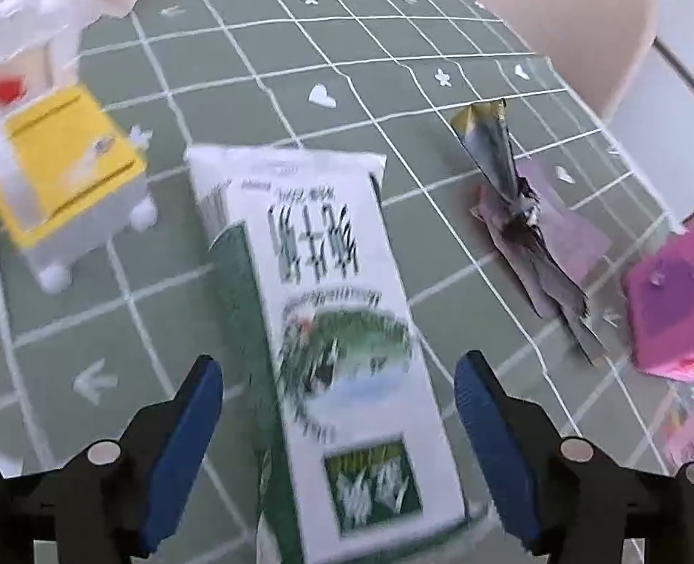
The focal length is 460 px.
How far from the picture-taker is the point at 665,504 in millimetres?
58

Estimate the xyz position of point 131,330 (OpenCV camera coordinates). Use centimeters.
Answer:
(-7.6, 1.8, 14.9)

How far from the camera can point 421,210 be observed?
0.717 ft

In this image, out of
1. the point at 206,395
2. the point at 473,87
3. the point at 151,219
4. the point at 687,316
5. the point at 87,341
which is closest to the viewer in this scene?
the point at 206,395

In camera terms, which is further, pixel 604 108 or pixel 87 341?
pixel 604 108

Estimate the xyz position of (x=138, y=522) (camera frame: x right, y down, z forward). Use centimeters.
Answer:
(-3.4, 4.1, 6.3)

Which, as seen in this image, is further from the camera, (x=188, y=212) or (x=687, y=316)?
(x=687, y=316)

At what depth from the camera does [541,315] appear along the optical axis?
21.7 centimetres

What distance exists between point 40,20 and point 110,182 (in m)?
0.064

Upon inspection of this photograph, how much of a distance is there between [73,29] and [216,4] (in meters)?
0.144

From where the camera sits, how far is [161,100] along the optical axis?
0.636 feet

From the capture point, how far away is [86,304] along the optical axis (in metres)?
0.145

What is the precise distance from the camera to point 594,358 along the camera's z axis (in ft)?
0.716

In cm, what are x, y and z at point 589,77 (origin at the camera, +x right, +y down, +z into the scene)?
(46.4, -38.0, 71.2)

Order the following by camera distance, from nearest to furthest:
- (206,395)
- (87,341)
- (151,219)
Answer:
(206,395)
(87,341)
(151,219)

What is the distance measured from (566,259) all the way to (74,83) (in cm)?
26.3

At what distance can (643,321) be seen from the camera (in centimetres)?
23.0

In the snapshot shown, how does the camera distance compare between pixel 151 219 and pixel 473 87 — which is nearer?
pixel 151 219

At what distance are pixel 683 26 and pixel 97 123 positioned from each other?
103.5cm

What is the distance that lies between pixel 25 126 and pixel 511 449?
182 millimetres

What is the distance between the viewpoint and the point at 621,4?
0.609 m

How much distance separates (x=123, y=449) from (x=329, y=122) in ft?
0.622

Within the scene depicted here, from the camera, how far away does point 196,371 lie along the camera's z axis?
108 millimetres
